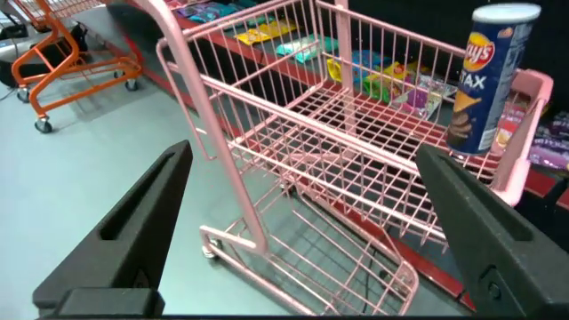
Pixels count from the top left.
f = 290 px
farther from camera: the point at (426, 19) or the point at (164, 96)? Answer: point at (164, 96)
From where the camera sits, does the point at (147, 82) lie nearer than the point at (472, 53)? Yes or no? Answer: No.
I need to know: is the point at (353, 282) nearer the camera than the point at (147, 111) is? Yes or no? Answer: Yes.
